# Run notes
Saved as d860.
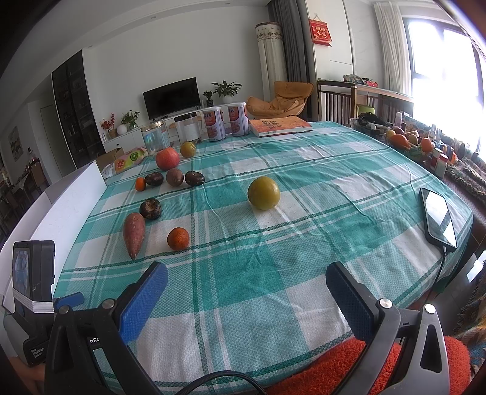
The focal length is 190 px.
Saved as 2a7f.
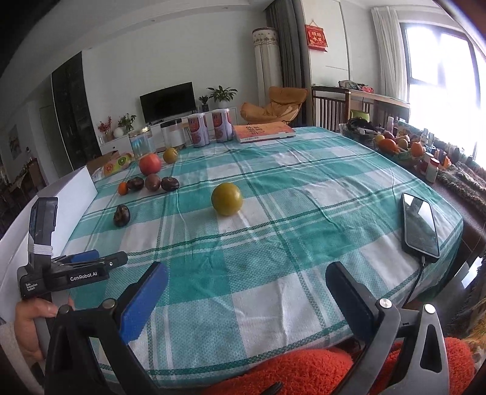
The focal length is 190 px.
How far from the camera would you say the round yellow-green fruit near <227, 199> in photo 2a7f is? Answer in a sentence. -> The round yellow-green fruit near <227, 199> in photo 2a7f lies at roughly 11 inches from the camera.
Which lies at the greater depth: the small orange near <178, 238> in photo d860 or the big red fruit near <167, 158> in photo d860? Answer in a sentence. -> Ranking the small orange near <178, 238> in photo d860 and the big red fruit near <167, 158> in photo d860 by depth, the farther comes out as the big red fruit.
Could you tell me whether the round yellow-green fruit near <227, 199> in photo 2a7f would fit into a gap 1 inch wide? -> Nope
